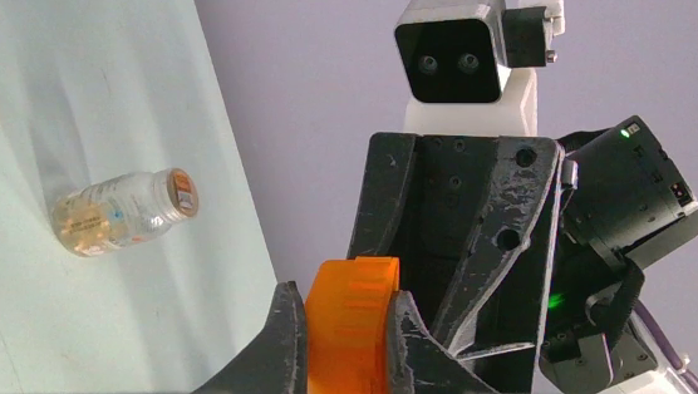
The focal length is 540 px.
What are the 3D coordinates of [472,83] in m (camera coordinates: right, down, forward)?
(0.052, -0.047, 0.227)

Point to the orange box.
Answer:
(353, 372)

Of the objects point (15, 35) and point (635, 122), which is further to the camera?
point (15, 35)

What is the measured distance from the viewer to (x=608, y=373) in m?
0.29

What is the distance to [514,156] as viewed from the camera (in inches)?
7.79

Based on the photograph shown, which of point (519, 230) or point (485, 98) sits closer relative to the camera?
point (519, 230)

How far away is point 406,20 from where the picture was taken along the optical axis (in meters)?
0.22

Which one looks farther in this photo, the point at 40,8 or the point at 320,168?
the point at 320,168

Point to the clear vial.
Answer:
[124, 211]

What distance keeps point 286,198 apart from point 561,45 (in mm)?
432

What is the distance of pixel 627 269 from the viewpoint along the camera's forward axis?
0.28 m

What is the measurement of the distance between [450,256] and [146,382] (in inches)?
12.78

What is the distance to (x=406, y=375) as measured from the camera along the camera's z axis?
0.08 m

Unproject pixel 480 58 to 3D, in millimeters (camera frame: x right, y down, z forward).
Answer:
(53, -55, 218)

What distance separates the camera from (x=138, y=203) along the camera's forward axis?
37.8 cm

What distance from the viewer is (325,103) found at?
0.79 m

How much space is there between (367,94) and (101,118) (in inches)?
15.32

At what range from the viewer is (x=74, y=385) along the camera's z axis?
0.36 m
